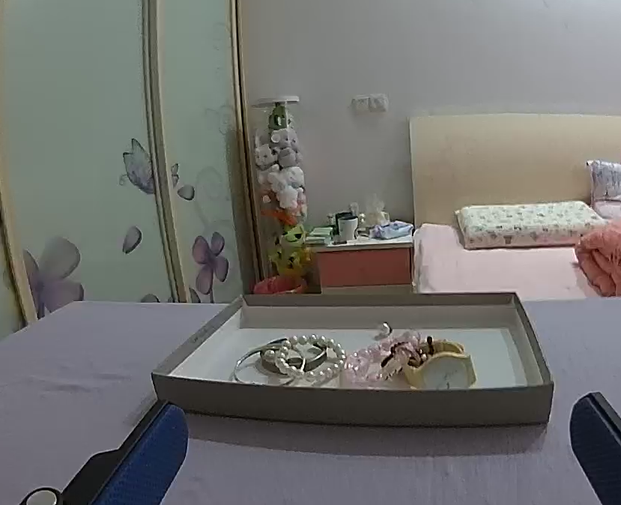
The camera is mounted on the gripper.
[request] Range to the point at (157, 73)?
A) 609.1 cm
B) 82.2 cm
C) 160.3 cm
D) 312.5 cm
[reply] C)
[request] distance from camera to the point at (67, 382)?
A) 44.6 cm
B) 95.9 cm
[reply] A)
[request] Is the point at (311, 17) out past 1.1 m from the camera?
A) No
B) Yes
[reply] B)
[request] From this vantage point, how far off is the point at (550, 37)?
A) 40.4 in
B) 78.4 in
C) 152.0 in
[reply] B)
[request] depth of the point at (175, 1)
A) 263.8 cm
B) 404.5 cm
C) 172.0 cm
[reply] C)
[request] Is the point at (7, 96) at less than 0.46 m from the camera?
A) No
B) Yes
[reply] A)
